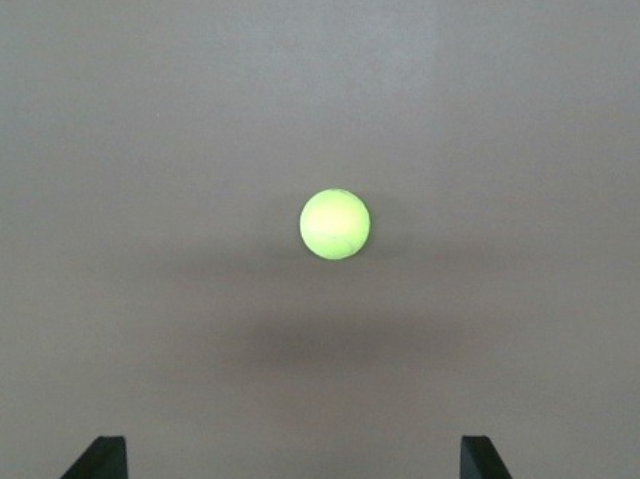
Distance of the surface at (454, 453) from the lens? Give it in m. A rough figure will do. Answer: 0.61
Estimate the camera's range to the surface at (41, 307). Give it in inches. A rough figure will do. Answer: 24
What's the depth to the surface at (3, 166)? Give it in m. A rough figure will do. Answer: 0.57
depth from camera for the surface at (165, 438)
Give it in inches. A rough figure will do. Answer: 24
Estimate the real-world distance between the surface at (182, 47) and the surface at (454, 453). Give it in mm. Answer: 503
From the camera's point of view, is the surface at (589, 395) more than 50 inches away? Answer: No
